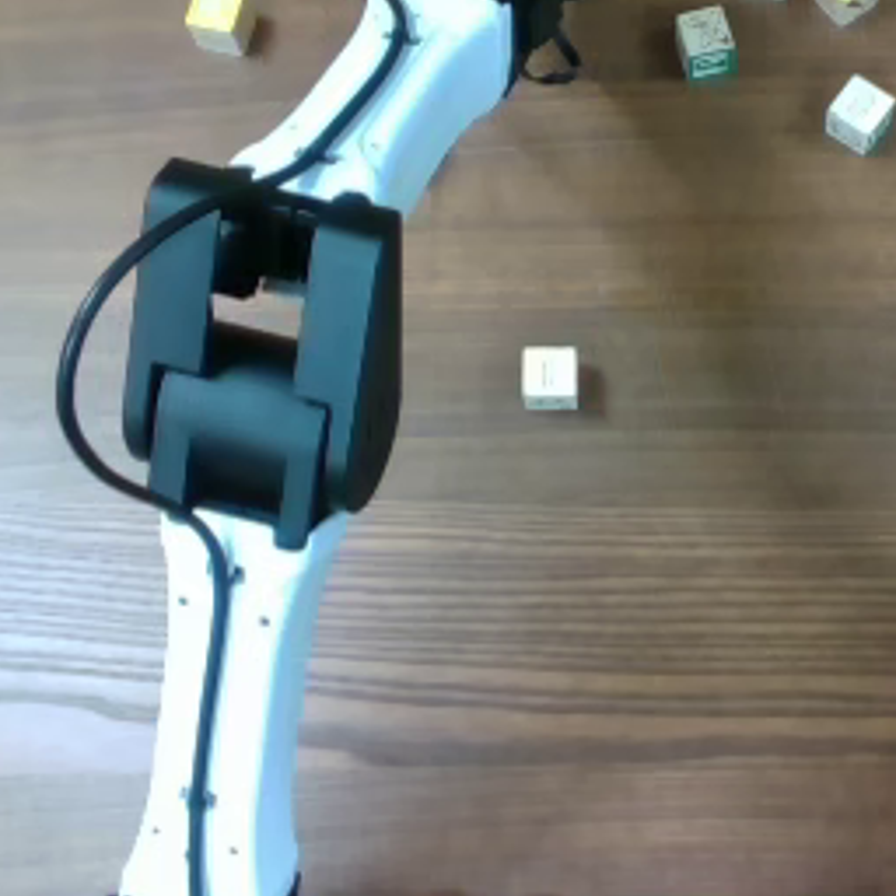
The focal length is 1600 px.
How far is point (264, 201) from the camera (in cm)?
60.3
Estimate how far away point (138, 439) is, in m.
0.61
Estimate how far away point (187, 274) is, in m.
0.59
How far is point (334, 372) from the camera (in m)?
0.59
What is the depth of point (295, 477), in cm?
60.6
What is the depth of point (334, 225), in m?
0.58
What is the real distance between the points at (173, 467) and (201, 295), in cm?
7.0
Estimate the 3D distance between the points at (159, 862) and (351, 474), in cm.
20.2
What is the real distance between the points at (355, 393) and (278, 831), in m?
0.23
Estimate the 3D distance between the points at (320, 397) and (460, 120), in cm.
17.8
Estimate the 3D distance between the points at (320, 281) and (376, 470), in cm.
9.3
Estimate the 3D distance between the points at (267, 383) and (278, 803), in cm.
20.4
